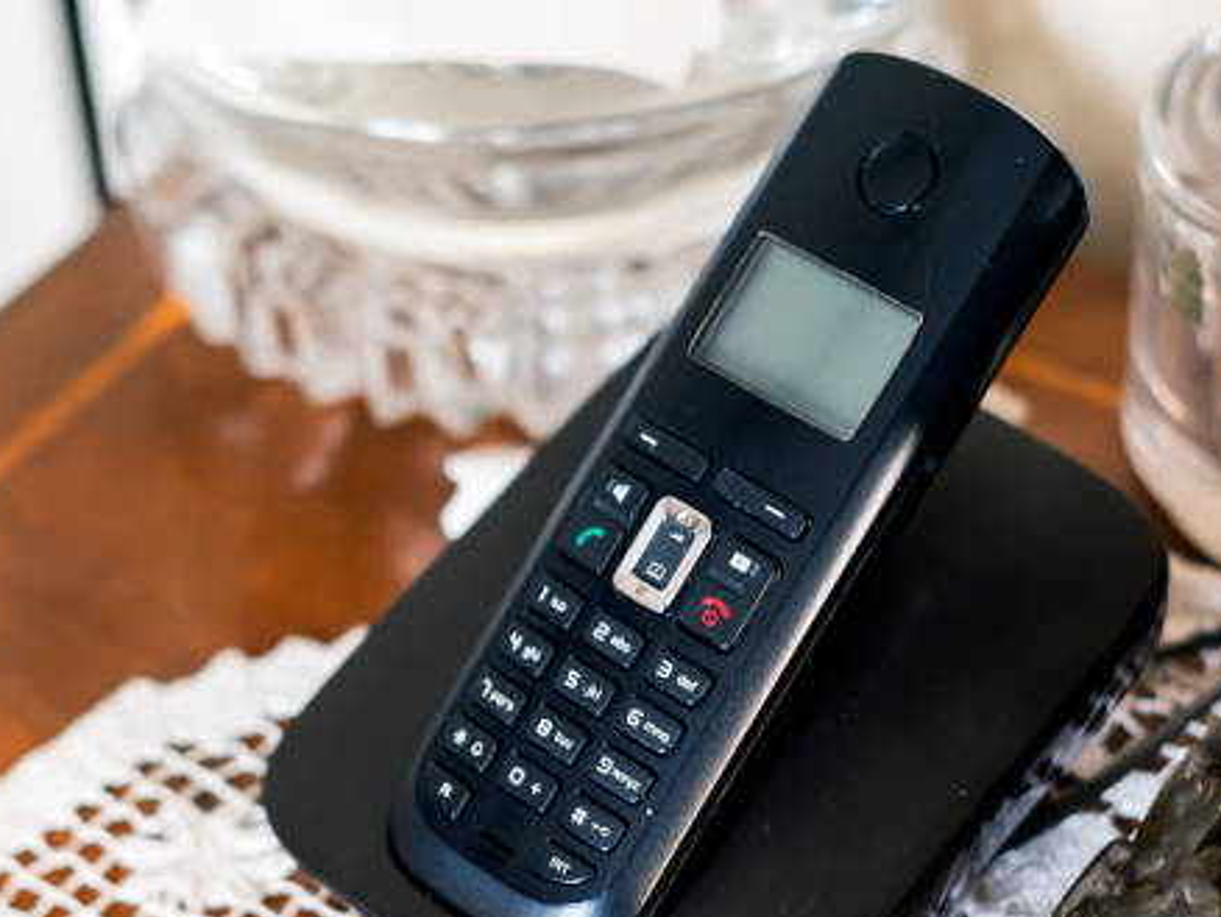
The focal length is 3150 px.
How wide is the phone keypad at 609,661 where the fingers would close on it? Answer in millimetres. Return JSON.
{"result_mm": 32}
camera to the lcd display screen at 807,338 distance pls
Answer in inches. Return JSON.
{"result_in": 18.4}
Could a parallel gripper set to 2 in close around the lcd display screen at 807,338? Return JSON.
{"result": true}
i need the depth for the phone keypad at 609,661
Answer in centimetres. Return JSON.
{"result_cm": 47.5}
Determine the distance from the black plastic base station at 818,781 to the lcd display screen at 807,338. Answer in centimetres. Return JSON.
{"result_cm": 6.9}
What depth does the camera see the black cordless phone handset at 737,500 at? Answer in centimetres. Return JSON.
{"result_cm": 46.9}
